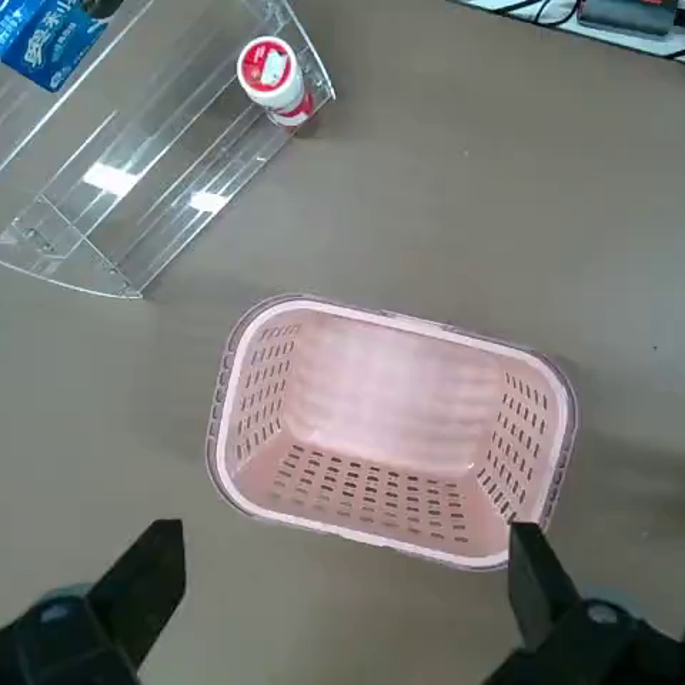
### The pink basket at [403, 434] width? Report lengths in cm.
The width of the pink basket at [403, 434] is 19.8cm.

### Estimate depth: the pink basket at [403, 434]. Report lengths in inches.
The depth of the pink basket at [403, 434] is 25.1in.

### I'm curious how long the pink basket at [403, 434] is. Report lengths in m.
Based on the photo, the length of the pink basket at [403, 434] is estimated at 0.297m.

